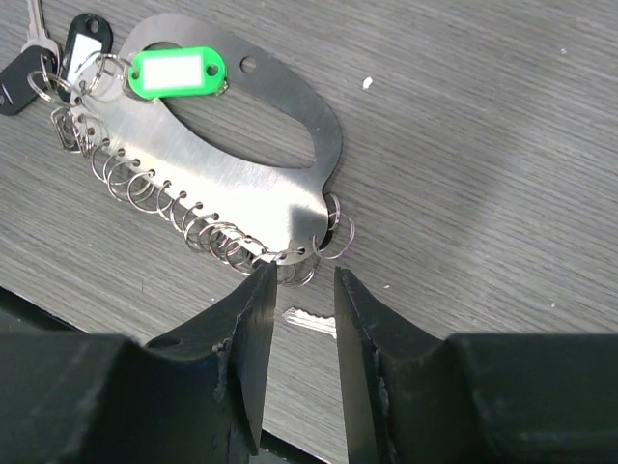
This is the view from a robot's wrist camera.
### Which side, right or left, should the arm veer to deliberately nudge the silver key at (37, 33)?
left

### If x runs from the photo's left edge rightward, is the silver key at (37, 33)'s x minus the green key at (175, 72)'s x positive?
no

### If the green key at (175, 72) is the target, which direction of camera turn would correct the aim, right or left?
left

